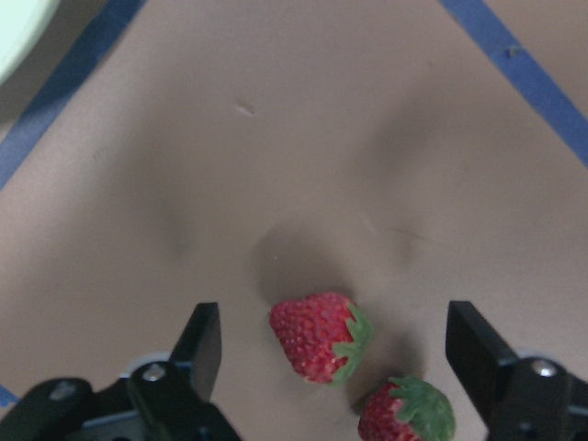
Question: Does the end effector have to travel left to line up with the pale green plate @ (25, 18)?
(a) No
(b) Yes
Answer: (b) Yes

